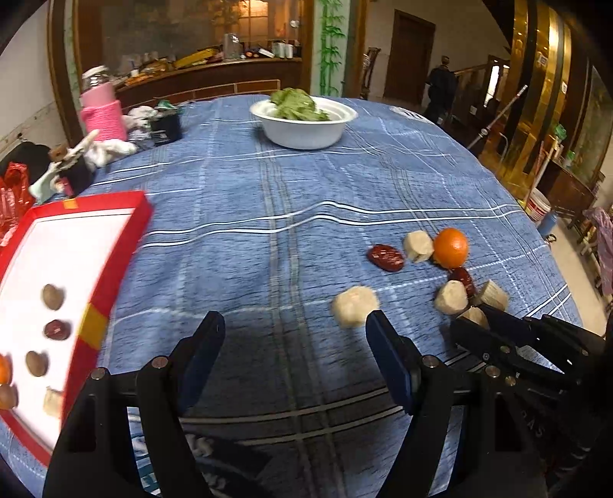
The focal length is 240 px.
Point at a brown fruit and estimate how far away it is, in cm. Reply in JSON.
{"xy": [388, 258], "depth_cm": 17.2}
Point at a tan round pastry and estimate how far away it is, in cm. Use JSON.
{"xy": [352, 305], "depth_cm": 14.3}
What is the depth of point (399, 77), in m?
3.30
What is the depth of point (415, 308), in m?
0.16
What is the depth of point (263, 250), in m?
0.18
